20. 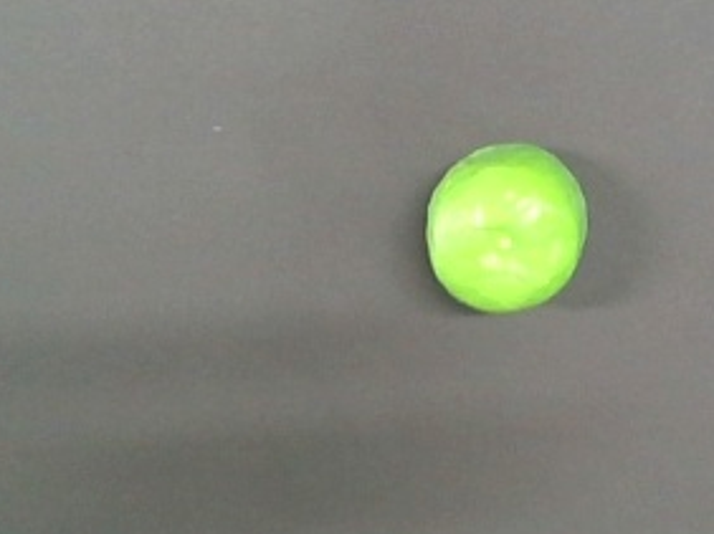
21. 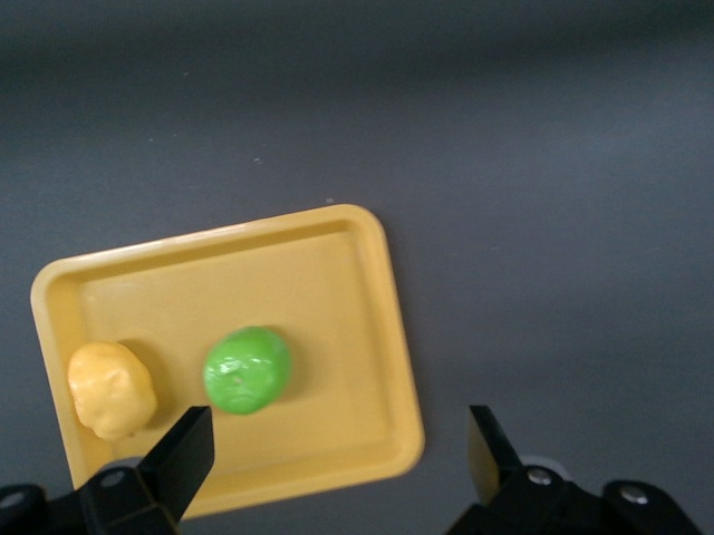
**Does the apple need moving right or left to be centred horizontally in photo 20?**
Left

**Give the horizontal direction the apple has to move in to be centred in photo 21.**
Right

